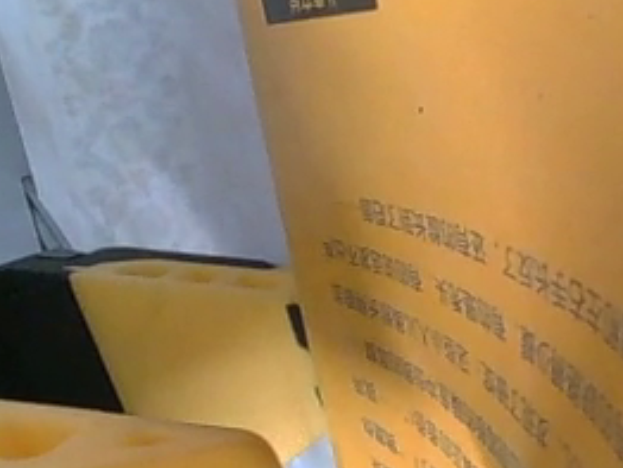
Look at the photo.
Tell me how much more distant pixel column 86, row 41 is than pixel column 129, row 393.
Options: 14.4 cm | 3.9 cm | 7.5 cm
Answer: 14.4 cm
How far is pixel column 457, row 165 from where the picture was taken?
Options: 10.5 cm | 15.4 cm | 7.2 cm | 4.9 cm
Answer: 10.5 cm
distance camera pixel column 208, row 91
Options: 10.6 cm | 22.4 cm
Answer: 22.4 cm
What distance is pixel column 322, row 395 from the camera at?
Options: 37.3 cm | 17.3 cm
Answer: 17.3 cm
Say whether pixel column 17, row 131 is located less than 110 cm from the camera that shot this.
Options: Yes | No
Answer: Yes
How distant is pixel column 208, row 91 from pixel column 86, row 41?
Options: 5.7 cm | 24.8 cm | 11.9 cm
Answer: 11.9 cm
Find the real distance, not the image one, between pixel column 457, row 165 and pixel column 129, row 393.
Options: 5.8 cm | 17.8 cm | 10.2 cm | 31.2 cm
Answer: 10.2 cm
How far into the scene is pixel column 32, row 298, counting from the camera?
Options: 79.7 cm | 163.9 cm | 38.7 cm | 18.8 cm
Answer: 18.8 cm
